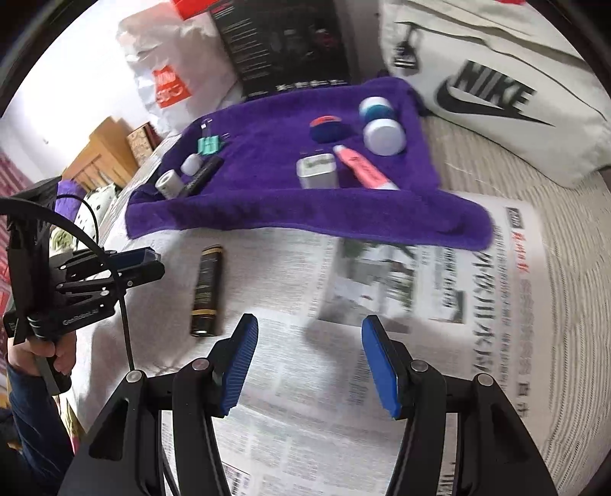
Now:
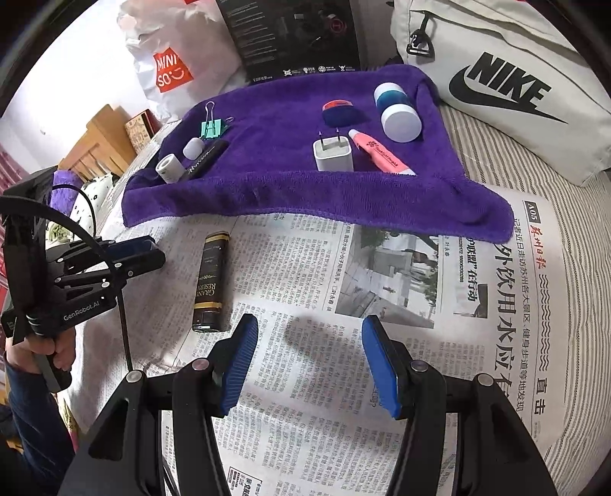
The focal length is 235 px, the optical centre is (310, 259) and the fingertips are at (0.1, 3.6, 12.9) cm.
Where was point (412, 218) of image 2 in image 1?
[391, 230]
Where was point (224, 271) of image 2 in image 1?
[219, 281]
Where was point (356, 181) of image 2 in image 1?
[338, 196]
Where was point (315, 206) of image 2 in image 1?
[302, 220]
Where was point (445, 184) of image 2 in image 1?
[421, 197]
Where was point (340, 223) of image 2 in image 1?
[324, 236]
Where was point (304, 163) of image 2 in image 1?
[294, 178]
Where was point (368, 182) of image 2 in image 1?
[349, 197]
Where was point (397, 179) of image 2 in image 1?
[376, 193]
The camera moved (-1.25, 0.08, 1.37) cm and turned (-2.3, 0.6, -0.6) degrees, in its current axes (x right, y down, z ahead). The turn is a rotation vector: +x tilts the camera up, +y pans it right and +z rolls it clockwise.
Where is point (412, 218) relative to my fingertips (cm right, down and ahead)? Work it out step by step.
Same point in image 1: (391, 230)
Lens distortion: too large to triangulate
Depth by eye ≈ 14.0 cm
Right of the camera ≈ 6.6 cm
Down from the camera ≈ -2.6 cm
From the fingertips = (right, down, depth) - fingertips = (6.6, -2.6, 14.0) - (0.1, 3.6, 12.9) = (6.5, -6.2, 1.1) cm
Between the fingers? no
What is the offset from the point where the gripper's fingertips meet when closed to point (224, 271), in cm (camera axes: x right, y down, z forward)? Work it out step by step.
Same point in image 1: (219, 281)
Lens distortion: small
Corrected for the turn = (219, 281) rotated by (2.3, -0.6, 0.6) degrees = (216, 271)
Parallax in x = 216 - 224 = -8 px, too small to triangulate
Depth by eye ≈ 16.5 cm
Right of the camera ≈ -6.3 cm
Down from the camera ≈ 0.9 cm
From the fingertips = (right, down, depth) - fingertips = (-6.3, 0.9, 16.5) - (0.1, 3.6, 12.9) = (-6.4, -2.7, 3.6) cm
Between the fingers? no
